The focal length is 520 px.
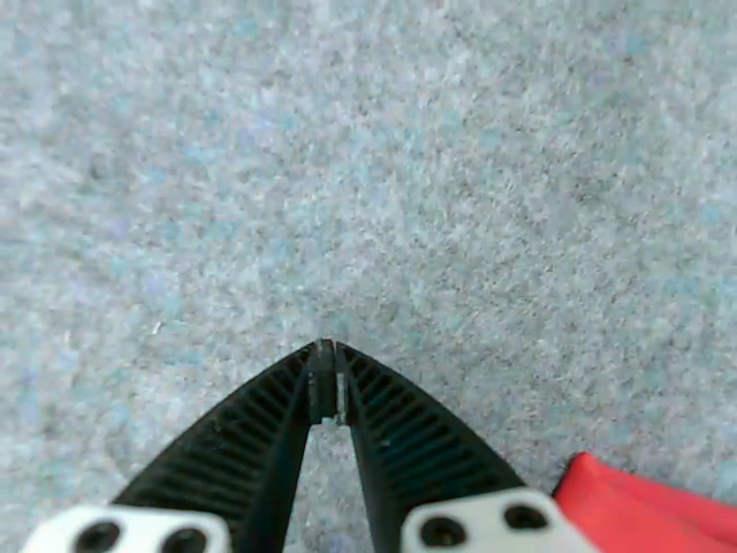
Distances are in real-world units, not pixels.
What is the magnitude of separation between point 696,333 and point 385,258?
89 millimetres

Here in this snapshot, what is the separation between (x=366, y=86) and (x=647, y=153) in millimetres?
72

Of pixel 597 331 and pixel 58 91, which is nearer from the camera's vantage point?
pixel 58 91

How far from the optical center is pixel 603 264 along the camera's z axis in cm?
13.5

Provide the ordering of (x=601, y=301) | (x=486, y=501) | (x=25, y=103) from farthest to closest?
(x=601, y=301), (x=25, y=103), (x=486, y=501)

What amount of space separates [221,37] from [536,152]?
3.02 inches

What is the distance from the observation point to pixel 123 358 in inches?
4.81

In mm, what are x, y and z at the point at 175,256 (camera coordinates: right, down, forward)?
(-41, -3, 120)

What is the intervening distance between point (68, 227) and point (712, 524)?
17.2 centimetres

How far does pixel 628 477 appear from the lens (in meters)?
0.13

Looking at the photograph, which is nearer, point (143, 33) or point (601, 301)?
point (143, 33)

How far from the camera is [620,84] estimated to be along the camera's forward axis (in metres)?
0.13

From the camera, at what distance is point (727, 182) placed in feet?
0.44

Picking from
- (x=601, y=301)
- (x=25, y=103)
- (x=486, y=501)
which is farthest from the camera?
(x=601, y=301)

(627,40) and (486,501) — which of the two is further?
(627,40)

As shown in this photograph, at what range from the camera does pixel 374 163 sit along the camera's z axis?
12.2cm

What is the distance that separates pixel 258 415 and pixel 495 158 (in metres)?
0.08

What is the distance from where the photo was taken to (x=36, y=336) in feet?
0.39

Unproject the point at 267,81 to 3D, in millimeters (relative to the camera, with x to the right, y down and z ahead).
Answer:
(-19, -41, 115)

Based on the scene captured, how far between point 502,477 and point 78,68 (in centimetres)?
11.4

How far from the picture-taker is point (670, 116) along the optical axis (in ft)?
0.42

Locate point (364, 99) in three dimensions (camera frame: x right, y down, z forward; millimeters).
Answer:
(2, -39, 119)

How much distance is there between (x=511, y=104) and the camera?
124mm
